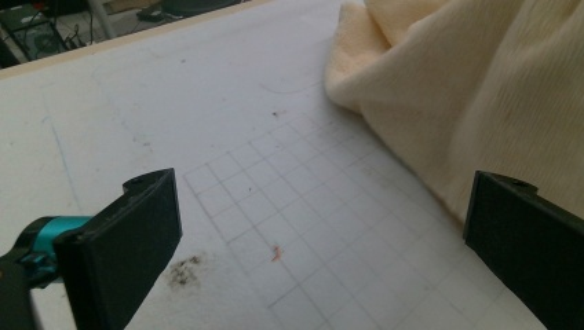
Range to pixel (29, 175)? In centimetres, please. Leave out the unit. 23
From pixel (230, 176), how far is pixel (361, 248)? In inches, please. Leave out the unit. 4
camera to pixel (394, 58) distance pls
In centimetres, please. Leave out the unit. 21
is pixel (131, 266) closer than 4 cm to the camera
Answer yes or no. No
